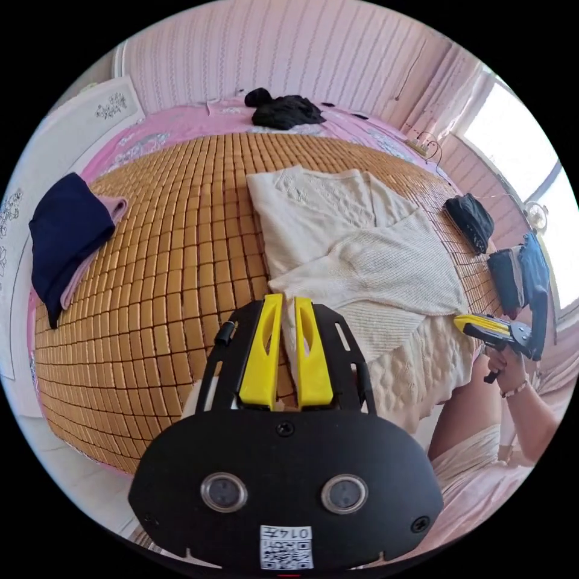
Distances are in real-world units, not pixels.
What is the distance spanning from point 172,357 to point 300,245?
23.1cm

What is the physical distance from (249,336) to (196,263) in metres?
0.193

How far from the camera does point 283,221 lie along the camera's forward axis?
0.245m

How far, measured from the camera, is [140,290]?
191 millimetres

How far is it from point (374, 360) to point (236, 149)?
0.571m

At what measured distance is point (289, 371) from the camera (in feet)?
0.639

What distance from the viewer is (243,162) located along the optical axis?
322 millimetres

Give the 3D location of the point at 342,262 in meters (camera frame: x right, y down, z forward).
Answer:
(0.076, -0.050, 0.248)

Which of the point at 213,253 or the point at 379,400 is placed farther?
the point at 213,253

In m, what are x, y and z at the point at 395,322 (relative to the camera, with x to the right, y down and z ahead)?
(0.153, 0.041, 0.224)

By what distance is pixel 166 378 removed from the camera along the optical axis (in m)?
0.162

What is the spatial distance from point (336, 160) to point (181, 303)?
0.530 metres

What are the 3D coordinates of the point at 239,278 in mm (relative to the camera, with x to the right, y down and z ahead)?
(-72, -23, 223)

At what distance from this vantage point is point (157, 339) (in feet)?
0.570

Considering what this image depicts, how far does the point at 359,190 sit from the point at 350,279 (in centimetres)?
25.1

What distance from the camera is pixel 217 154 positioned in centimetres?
32.7

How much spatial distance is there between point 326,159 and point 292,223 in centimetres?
31.6

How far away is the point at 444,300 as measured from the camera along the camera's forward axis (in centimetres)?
27.2

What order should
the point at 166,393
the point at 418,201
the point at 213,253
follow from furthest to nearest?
the point at 418,201
the point at 213,253
the point at 166,393

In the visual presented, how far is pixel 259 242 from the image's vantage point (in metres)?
0.251

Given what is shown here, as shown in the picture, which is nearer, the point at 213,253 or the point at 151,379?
the point at 151,379

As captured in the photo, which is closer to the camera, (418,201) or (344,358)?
(344,358)

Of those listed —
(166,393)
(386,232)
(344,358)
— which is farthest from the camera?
(386,232)
